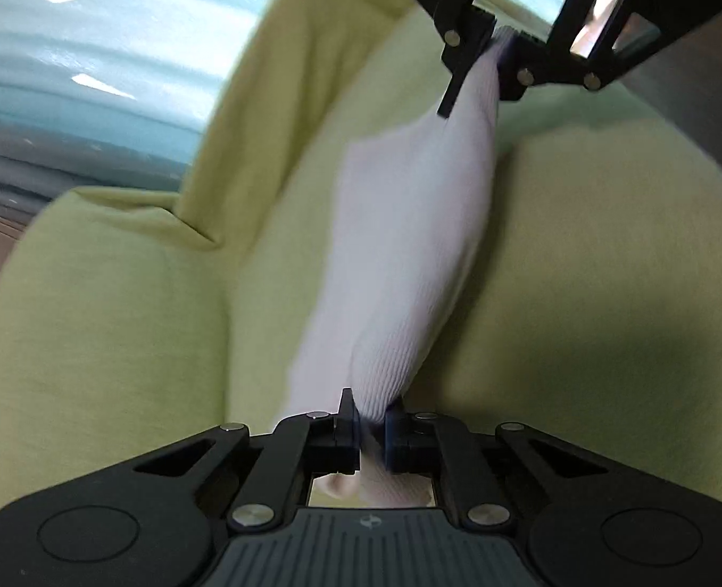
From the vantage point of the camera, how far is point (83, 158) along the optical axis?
673 mm

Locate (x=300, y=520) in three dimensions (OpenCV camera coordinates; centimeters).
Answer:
(-1.0, 3.7, 5.7)

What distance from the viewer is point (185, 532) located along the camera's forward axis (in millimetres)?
50

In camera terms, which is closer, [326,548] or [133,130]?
[326,548]

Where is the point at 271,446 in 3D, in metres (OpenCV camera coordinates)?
(-0.021, 0.035, 0.086)

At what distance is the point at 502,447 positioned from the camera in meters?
0.09

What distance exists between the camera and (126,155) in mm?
707

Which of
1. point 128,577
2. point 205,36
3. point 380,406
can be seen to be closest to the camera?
point 128,577

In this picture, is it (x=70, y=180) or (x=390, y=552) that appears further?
(x=70, y=180)

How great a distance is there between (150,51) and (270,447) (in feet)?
2.72

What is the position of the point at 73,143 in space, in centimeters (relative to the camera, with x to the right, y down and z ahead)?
(-63.2, -33.6, 65.1)

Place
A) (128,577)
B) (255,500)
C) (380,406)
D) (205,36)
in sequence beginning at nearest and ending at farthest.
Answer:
(128,577) < (255,500) < (380,406) < (205,36)

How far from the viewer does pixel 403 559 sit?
0.155ft

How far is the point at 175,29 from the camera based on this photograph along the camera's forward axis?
0.58 metres

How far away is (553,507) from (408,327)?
7.8 centimetres

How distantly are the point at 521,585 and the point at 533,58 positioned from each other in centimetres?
18.5

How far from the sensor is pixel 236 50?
24.96 inches

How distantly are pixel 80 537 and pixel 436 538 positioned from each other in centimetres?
6.0

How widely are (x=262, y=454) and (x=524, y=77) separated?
0.18 metres

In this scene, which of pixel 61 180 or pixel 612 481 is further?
pixel 61 180

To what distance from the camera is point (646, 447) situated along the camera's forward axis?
0.349 feet

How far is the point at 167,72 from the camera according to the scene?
0.63m
